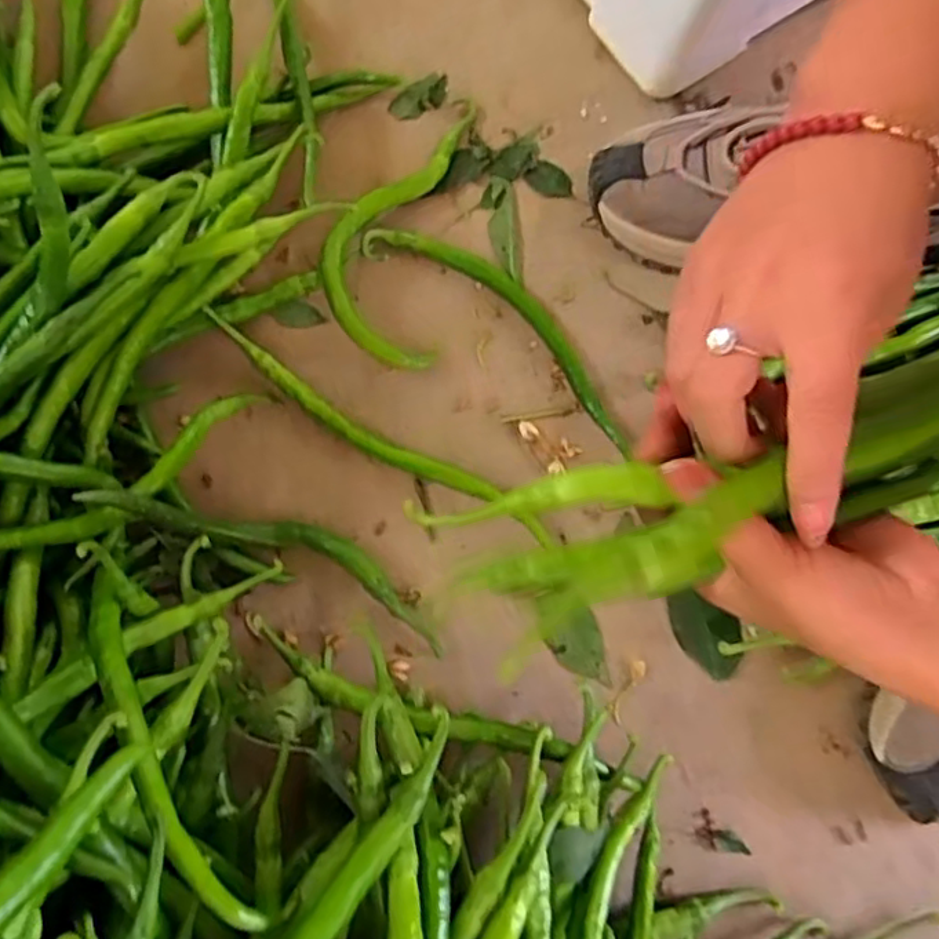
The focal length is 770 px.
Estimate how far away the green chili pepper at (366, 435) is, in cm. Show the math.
Opposite edges: (216, 324), (489, 495)
Physical size ~ 19.7 cm
Size in the image = sqrt((489 - 216)**2 + (495 - 324)**2) = 322 px
Depth = focal length * physical size / size in the image = 770 * 19.7 / 322 = 47.1 cm
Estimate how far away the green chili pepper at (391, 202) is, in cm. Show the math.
Opposite edges: (461, 119), (420, 369)
Physical size ~ 16.2 cm
Size in the image = sqrt((461 - 420)**2 + (369 - 119)**2) = 253 px
Depth = focal length * physical size / size in the image = 770 * 16.2 / 253 = 49.3 cm
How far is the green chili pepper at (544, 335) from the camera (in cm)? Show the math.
Opposite edges: (370, 231), (630, 444)
Physical size ~ 21.4 cm
Size in the image = sqrt((630 - 370)**2 + (444 - 231)**2) = 336 px
Depth = focal length * physical size / size in the image = 770 * 21.4 / 336 = 49.0 cm
